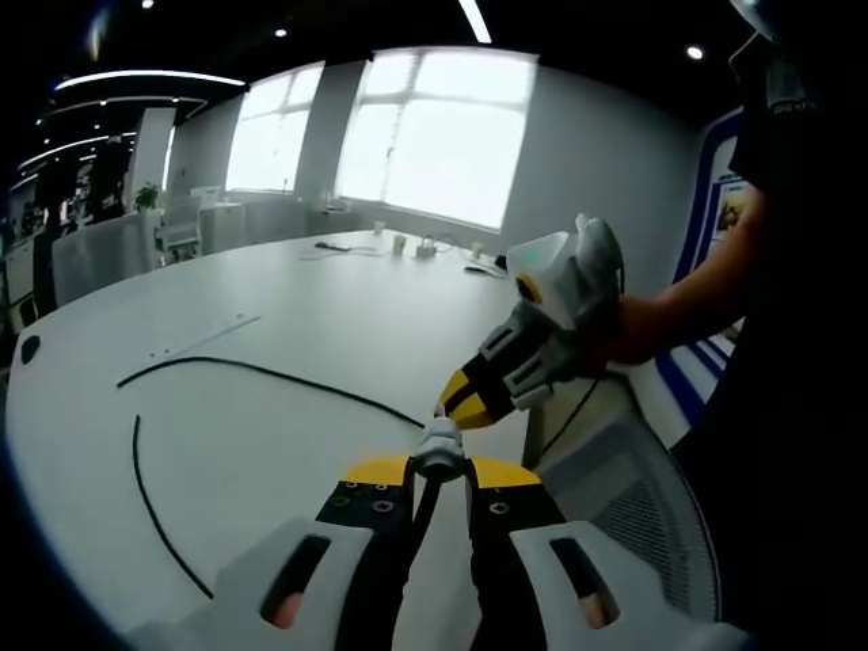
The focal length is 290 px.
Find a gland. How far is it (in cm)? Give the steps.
Pixel: (437, 444)
Opposite edges: (418, 444), (464, 453)
Apparent size = √((464 - 418)² + (453 - 444)²) = 47 px
True size ≈ 1.9 cm
Distance = focal length × true size / apparent size = 290 × 1.9 / 47 = 11.7 cm
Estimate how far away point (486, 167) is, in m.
2.208
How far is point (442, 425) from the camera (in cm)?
13.6
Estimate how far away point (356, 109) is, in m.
2.370
